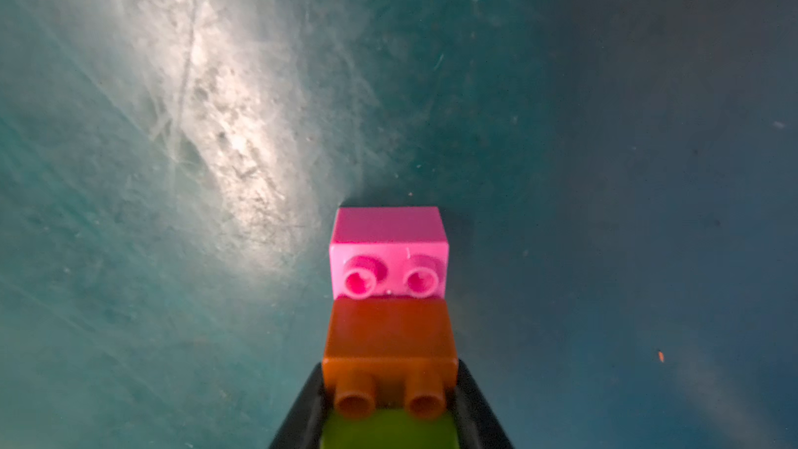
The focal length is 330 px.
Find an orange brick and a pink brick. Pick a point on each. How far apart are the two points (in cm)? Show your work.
Orange brick: at (390, 356), depth ≈ 7.6 cm
Pink brick: at (387, 243), depth ≈ 8.5 cm
Difference across the image ≈ 2.3 cm
Depth difference = 8.5 - 7.6 = 0.9 cm
Total distance = √(difference across the image² + depth difference²) = √(2.3² + 0.9²) = 2.5 cm
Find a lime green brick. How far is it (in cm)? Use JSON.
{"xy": [368, 436], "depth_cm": 7.5}
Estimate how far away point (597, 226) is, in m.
0.107
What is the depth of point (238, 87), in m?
0.087
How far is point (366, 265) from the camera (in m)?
0.083
